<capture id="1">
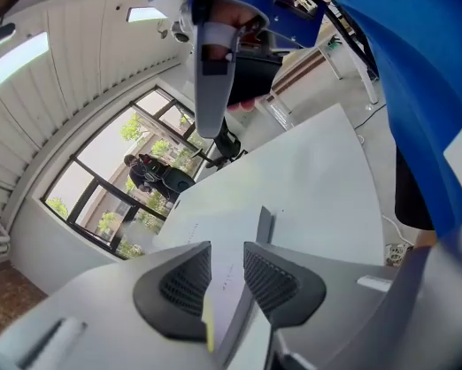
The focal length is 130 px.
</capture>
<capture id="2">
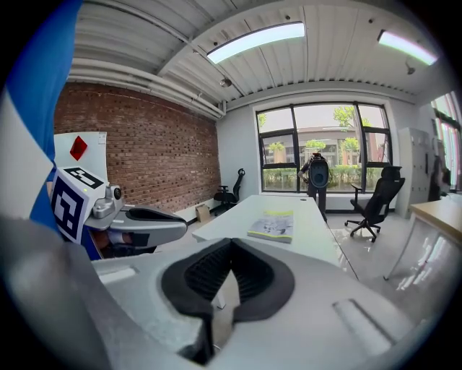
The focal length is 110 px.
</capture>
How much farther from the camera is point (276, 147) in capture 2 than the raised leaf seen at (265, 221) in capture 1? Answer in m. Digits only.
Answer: 2.40
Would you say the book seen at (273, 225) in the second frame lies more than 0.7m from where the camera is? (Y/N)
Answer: N
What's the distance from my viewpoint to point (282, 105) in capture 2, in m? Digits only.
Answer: 2.20
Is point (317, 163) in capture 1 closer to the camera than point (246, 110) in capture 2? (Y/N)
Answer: Y
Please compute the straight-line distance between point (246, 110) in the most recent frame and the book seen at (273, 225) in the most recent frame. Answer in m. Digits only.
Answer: 2.93
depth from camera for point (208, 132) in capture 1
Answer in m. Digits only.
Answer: 0.13
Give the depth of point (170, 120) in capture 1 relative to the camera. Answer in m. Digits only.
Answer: 2.77
